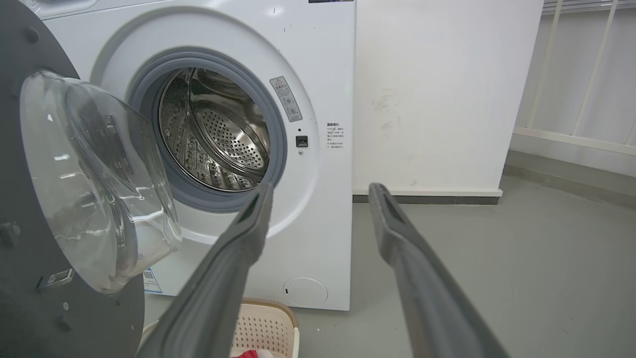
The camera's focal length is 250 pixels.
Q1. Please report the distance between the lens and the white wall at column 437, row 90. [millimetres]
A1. approx. 930 mm

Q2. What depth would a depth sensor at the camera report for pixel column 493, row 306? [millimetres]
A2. approx. 655 mm

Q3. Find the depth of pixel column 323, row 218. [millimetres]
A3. approx. 524 mm

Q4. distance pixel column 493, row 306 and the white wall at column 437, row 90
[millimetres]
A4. approx. 745 mm

